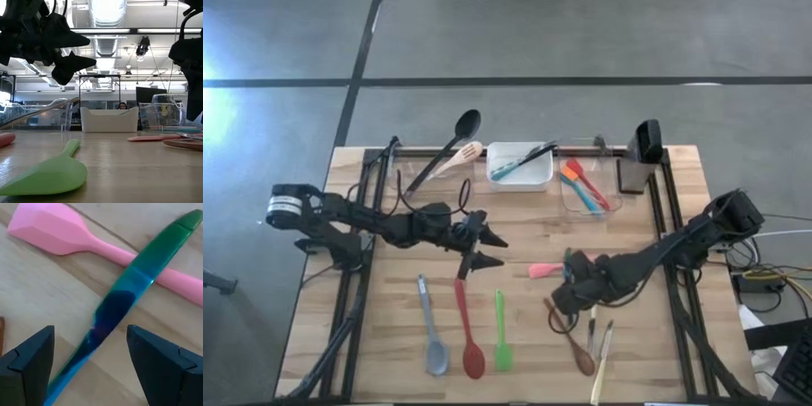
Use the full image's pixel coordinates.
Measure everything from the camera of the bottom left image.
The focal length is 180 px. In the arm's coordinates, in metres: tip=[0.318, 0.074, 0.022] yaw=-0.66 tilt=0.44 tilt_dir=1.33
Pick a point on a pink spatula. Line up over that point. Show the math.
Pink spatula: pixel (66, 228)
Spot straight below the gripper: (98, 330)
Error right in the picture ≈ -0.024 m
Error up in the picture ≈ 0.079 m
Picture right, in the arm's axes = (cos(yaw), sin(yaw)) = (cos(-0.66), sin(-0.66)) = (0.790, -0.613)
Picture up, in the arm's axes = (-sin(yaw), cos(yaw)) = (0.613, 0.790)
Move = error right × picture right + error up × picture up = -0.024 × (0.790, -0.613) + 0.079 × (0.613, 0.790) = (0.029, 0.077) m
Target = tip + move = (0.318, 0.074) + (0.029, 0.077) = (0.347, 0.151) m
Length of the move = √(0.029² + 0.077²) = 0.082 m
Lined up before the move (within 0.02 m)? 0.082 ≥ 0.02, so no
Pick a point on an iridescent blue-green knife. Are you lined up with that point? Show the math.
Iridescent blue-green knife: pixel (135, 287)
Spot straight below the gripper: (98, 330)
Error right in the picture ≈ 0.026 m
Error up in the picture ≈ 0.030 m
Picture right, in the arm's axes = (cos(yaw), sin(yaw)) = (cos(-0.66), sin(-0.66)) = (0.790, -0.613)
Picture up, in the arm's axes = (-sin(yaw), cos(yaw)) = (0.613, 0.790)
Move = error right × picture right + error up × picture up = 0.026 × (0.790, -0.613) + 0.030 × (0.613, 0.790) = (0.039, 0.008) m
Target = tip + move = (0.318, 0.074) + (0.039, 0.008) = (0.357, 0.082) m
Length of the move = √(0.039² + 0.008²) = 0.040 m
Lined up (within 0.02 m)? 0.040 ≥ 0.02, so no
